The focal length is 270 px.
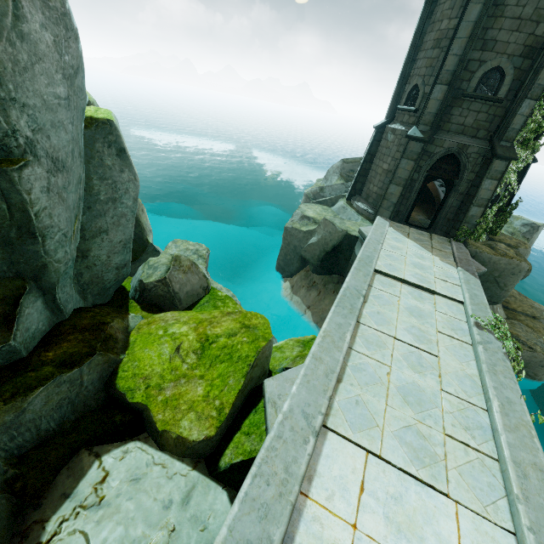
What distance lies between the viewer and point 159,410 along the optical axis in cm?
463

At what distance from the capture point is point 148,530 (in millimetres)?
3506

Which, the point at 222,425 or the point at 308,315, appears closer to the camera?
the point at 222,425

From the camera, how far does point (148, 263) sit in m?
7.58

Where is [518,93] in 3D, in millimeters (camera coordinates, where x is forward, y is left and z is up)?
(10555, -9582, 6943)

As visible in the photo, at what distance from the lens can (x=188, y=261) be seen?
7699mm

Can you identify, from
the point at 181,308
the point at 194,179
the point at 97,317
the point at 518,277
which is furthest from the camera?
the point at 194,179

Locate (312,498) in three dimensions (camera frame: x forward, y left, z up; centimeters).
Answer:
(369, -55, -307)

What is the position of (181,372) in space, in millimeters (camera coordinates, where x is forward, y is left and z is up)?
(5270, 1754, -1951)

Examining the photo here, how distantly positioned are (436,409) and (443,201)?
11289mm

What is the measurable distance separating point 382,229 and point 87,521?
1276 centimetres

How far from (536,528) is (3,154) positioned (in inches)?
333

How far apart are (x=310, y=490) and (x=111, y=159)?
22.5 feet

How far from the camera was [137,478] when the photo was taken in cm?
396

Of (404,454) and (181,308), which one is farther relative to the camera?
(181,308)

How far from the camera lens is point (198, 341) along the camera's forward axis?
566cm

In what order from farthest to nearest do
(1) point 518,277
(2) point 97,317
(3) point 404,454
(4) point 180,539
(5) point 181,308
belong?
(1) point 518,277, (5) point 181,308, (2) point 97,317, (3) point 404,454, (4) point 180,539

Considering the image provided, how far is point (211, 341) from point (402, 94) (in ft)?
50.5

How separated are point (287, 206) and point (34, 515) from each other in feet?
196

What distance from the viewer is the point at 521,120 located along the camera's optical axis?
10.9m

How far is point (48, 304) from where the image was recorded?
4723 mm

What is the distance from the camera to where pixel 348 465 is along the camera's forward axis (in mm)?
4113

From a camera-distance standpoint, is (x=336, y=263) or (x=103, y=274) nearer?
(x=103, y=274)
